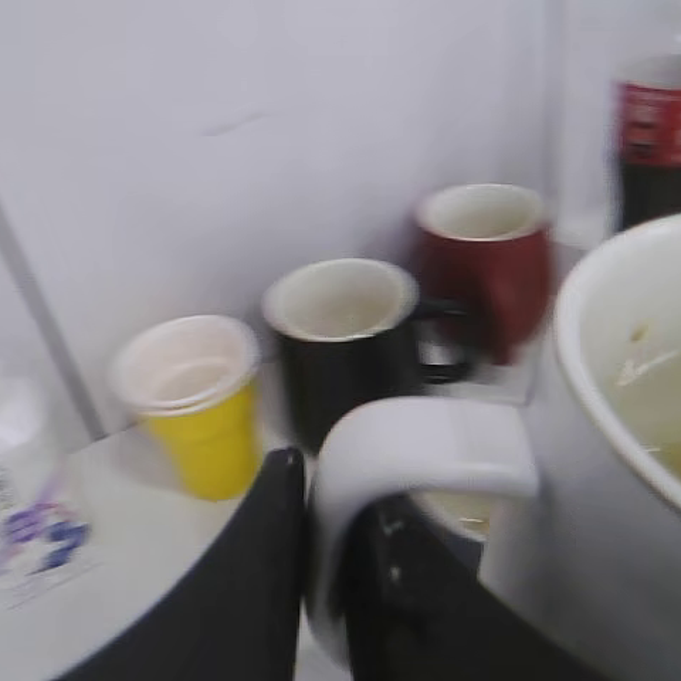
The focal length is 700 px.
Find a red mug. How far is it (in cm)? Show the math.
Location: (483, 248)
Opposite edges: (416, 274), (551, 274)
Size in pixels = 551 − 416 = 135 px
True size ≈ 8.3 cm
Depth = focal length × true size ÷ size in pixels = 700 × 8.3 ÷ 135 = 43.0 cm
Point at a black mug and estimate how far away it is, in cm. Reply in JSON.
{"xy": [341, 315], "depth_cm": 41.3}
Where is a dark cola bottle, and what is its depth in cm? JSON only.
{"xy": [674, 88], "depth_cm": 38.6}
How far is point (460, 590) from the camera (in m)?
0.077
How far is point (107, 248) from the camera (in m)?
0.399
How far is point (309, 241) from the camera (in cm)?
47.4
